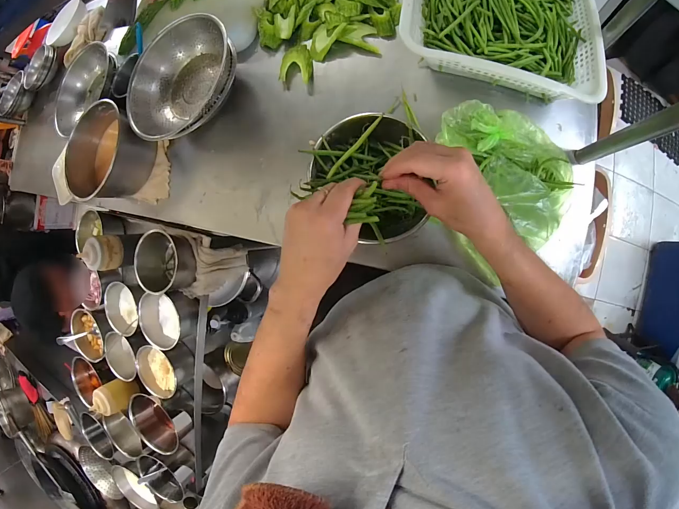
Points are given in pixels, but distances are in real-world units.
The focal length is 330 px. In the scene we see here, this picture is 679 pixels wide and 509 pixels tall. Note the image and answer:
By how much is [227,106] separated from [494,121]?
0.435 meters

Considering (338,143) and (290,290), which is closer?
(290,290)

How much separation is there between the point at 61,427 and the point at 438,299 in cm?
121.8

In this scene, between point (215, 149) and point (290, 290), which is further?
point (215, 149)

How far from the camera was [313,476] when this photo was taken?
188 mm

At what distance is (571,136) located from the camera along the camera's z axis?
39.5 centimetres

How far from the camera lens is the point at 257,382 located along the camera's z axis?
1.125ft

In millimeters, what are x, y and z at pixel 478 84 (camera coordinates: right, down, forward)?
(219, -272, 432)

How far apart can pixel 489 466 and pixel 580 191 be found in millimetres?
441

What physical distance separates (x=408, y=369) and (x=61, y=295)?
2.923 ft

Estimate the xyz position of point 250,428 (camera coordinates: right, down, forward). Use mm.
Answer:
(-102, 198, 325)

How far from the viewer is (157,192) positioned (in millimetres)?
548

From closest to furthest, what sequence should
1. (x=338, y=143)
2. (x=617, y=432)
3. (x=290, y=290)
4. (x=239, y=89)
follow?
(x=617, y=432) < (x=290, y=290) < (x=338, y=143) < (x=239, y=89)

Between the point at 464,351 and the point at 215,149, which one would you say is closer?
the point at 464,351

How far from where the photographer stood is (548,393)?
175 millimetres

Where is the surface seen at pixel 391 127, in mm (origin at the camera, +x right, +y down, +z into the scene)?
(74, -182, 440)

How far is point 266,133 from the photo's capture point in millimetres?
503

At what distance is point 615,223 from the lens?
1097 millimetres

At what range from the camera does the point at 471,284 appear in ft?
1.289

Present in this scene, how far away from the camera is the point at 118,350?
0.616 metres

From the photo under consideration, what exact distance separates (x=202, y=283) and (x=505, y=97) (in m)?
0.625

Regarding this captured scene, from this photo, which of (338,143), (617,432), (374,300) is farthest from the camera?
(338,143)

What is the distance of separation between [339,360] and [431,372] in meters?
0.099
